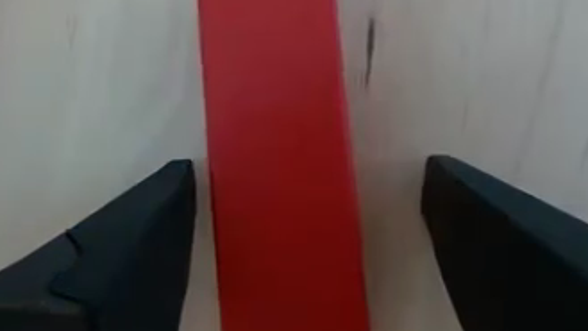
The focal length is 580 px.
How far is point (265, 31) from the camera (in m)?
0.094
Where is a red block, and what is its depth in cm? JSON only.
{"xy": [283, 192], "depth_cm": 8.9}
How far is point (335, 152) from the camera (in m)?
0.089
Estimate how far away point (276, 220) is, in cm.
8.9
